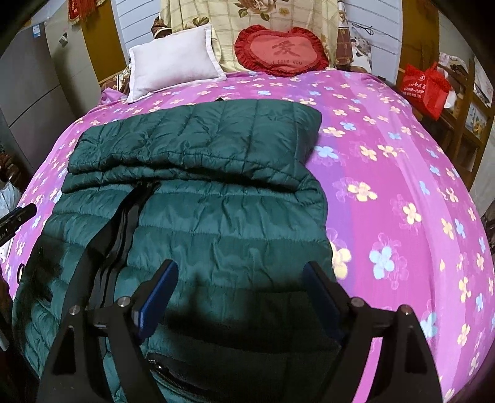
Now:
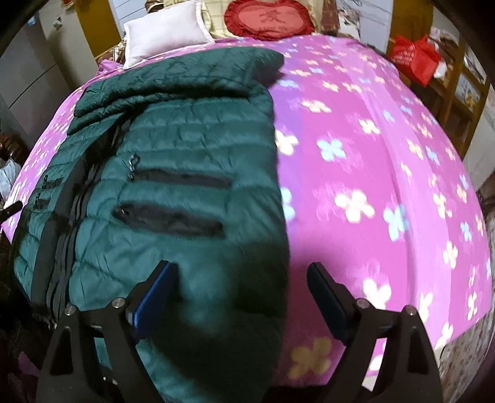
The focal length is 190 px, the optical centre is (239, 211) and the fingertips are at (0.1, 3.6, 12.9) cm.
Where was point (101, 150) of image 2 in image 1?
[106, 252]
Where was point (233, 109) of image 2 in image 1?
[280, 216]
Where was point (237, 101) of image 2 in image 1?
[282, 198]
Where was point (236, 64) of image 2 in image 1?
[280, 139]
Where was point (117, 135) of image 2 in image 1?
[123, 228]
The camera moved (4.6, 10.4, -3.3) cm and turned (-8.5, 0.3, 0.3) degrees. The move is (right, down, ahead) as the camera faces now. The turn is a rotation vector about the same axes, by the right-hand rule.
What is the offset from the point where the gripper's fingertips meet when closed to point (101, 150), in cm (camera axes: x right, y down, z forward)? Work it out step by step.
Match in image 1: (106, 252)
Lens distortion: too large to triangulate
Depth ≈ 20.2 cm
Right of the camera ≈ -19.0 cm
Down from the camera ≈ -8.5 cm
From the fingertips = (right, down, depth) − fingertips = (-19.0, -8.5, 20.2) − (0.1, 3.6, 12.9) = (-19.1, -12.1, 7.3) cm
Is that point where the fingertips would close? no
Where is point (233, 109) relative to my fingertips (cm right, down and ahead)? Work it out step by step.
Match in image 1: (280, 216)
Lens distortion: too large to triangulate
Depth ≈ 21.0 cm
Right of the camera ≈ -0.7 cm
Down from the camera ≈ -12.6 cm
From the fingertips = (right, down, depth) − fingertips = (-0.7, -12.6, 21.0) − (0.1, 3.6, 12.9) = (-0.8, -16.2, 8.1) cm
Is that point where the fingertips would close? no
